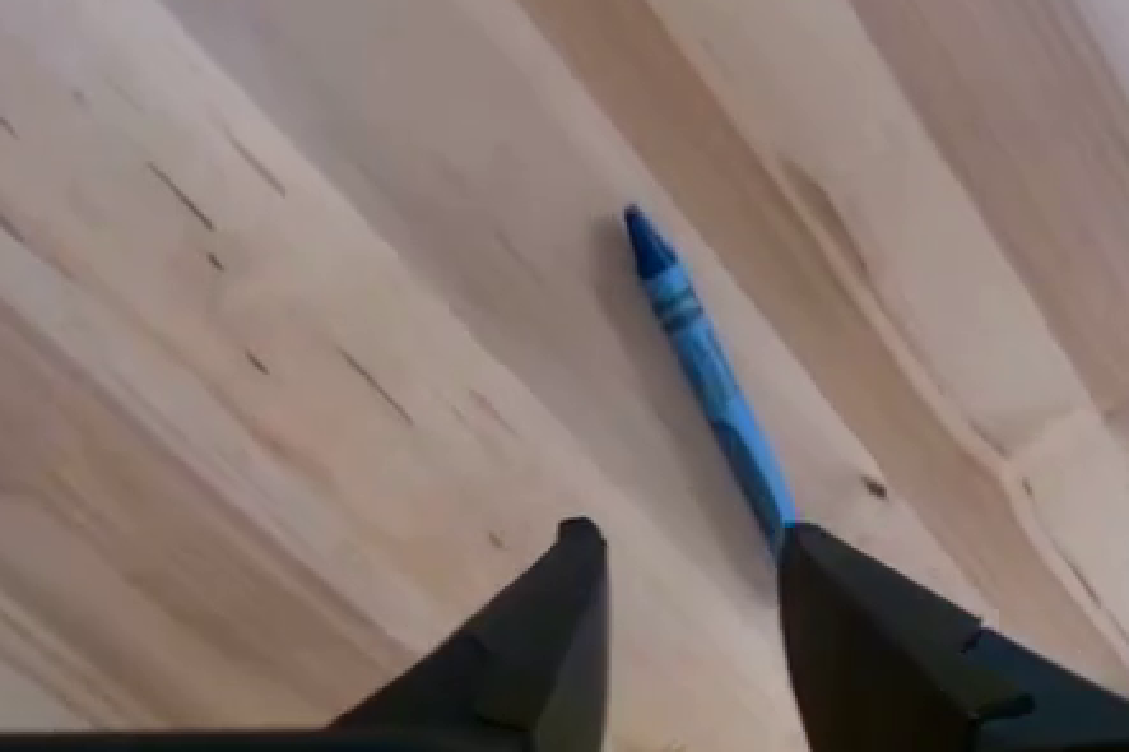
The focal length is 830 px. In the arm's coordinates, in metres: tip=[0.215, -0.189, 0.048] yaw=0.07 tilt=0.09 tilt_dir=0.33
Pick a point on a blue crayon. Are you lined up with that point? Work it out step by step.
Blue crayon: pixel (707, 381)
Going straight down, the gripper lands at: (654, 410)
Error right in the picture ≈ 0.010 m
Error up in the picture ≈ 0.007 m
Picture right, in the arm's axes = (cos(yaw), sin(yaw)) = (cos(0.07), sin(0.07)) = (0.998, 0.070)
Picture up, in the arm's axes = (-sin(yaw), cos(yaw)) = (-0.070, 0.998)
Move = error right × picture right + error up × picture up = 0.010 × (0.998, 0.070) + 0.007 × (-0.070, 0.998) = (0.009, 0.008) m
Goal = tip + move = (0.215, -0.189) + (0.009, 0.008) = (0.224, -0.181) m
Distance to move = √(0.009² + 0.008²) = 0.012 m
Lined up (within 0.02 m)? 0.012 < 0.02, so yes
